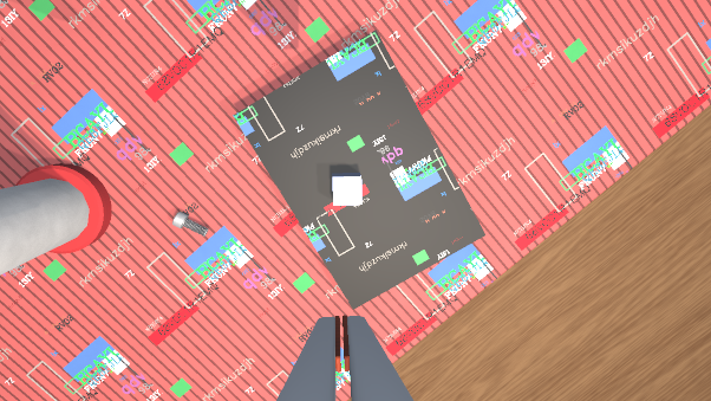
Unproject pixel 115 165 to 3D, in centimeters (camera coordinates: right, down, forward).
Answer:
(-24.6, -3.6, 45.3)

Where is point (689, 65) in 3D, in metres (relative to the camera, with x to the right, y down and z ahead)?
(0.346, -0.140, 0.468)

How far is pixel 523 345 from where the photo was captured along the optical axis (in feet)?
4.752

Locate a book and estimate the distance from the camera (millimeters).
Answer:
[372,142], 431 millimeters

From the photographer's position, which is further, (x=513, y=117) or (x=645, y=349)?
(x=645, y=349)

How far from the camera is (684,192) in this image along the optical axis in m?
1.384

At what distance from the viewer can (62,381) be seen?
0.493 metres

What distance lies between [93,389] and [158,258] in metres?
0.173

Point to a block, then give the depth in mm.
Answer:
(346,188), 410 mm

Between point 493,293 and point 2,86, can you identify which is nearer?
point 2,86

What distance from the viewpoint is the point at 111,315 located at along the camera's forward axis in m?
0.482

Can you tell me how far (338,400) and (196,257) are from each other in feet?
0.754

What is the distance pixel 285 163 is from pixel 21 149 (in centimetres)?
26.9

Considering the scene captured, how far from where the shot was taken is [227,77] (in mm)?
444

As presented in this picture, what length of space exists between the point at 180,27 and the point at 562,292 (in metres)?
1.367

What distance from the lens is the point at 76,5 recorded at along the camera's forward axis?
42.4cm

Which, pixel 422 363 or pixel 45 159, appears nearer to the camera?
pixel 45 159

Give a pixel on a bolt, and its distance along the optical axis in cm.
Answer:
(188, 224), 45.7 cm

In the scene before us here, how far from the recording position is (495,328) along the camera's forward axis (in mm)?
1432

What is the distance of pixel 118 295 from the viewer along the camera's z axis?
1.570 feet
